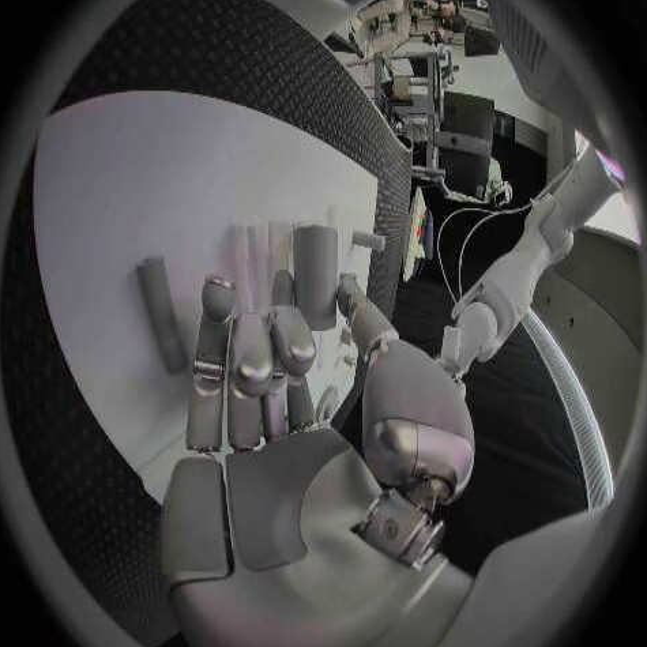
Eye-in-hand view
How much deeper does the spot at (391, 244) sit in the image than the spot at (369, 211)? 17.3 centimetres
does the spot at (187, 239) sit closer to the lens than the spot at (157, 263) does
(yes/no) no
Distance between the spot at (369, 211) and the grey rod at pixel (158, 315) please 30.7 centimetres
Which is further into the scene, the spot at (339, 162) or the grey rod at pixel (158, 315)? the spot at (339, 162)
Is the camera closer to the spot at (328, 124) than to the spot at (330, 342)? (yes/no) yes
